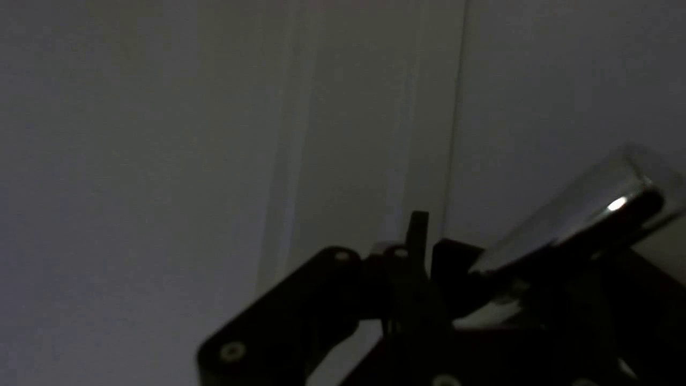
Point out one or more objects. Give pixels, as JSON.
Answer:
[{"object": "silver lever handle", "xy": [579, 214]}]

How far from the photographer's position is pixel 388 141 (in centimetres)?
20.4

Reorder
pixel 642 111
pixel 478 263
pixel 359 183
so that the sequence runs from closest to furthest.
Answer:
pixel 478 263 → pixel 642 111 → pixel 359 183

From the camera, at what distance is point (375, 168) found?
205mm

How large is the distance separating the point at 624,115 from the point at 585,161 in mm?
23

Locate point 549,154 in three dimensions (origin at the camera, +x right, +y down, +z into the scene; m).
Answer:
(0.091, -0.018, 0.175)

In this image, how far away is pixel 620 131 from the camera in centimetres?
16.3

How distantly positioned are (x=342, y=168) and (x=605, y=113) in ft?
0.398

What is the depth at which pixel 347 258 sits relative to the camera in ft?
0.398

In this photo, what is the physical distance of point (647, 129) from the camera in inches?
6.23

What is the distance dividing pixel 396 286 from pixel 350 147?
0.378 ft

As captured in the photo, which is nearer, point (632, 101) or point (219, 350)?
point (219, 350)

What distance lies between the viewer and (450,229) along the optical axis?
192 millimetres

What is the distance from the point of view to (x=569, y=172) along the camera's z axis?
0.562 feet

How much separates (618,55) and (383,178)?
11.4 cm

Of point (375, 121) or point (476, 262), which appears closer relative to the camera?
point (476, 262)

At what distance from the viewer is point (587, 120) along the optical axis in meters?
0.169

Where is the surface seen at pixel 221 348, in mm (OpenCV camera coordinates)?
(-27, 34, 86)
